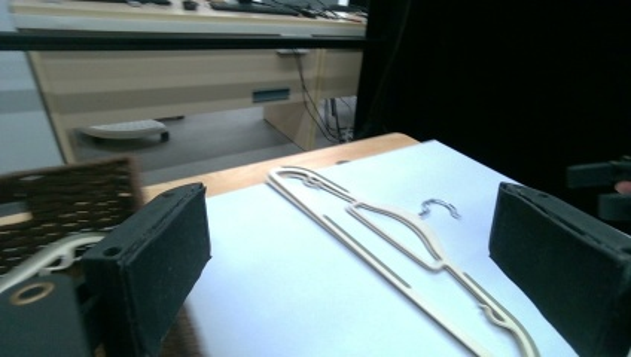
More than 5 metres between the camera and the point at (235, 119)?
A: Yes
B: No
B
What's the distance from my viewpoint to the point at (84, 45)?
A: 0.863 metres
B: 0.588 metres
A
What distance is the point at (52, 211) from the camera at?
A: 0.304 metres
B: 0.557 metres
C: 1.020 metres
A
